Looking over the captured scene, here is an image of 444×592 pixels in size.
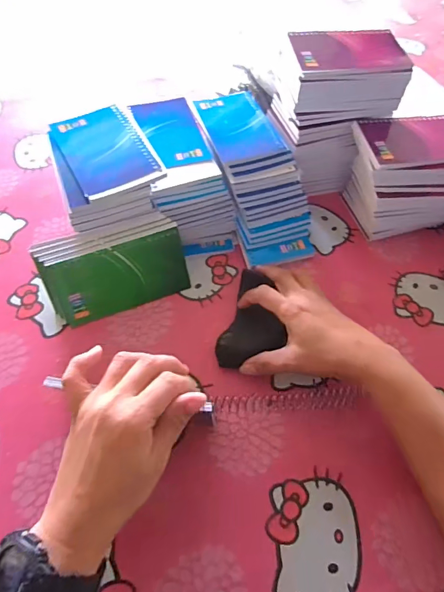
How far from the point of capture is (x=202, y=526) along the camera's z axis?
367 mm

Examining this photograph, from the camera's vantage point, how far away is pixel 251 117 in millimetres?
478

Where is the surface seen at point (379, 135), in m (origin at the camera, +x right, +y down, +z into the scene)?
(0.203, -0.207, 0.479)

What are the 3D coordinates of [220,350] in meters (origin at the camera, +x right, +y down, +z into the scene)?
(0.000, 0.049, 0.419)

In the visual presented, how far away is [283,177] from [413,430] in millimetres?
283

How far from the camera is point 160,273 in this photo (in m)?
0.448

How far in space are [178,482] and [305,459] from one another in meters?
0.111

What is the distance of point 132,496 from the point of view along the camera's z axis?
0.984 feet

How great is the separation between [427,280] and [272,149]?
24.0 centimetres

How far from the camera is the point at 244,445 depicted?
39.5 centimetres

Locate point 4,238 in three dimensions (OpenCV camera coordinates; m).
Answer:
(-0.261, -0.075, 0.500)

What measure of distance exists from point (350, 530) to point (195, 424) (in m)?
0.151

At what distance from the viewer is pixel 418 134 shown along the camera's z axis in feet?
1.440

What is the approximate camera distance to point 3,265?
0.483m

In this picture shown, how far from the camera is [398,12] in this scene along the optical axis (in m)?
0.842

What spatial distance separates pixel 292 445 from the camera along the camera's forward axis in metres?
0.393

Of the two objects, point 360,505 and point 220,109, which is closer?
point 360,505

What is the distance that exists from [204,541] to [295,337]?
17.4 cm

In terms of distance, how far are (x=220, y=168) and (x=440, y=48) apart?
2.130 ft

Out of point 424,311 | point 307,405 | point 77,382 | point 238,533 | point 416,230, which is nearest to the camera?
point 77,382

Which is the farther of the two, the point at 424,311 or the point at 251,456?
the point at 424,311

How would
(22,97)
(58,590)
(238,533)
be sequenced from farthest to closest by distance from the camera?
(22,97), (238,533), (58,590)

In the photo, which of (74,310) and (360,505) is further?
(74,310)
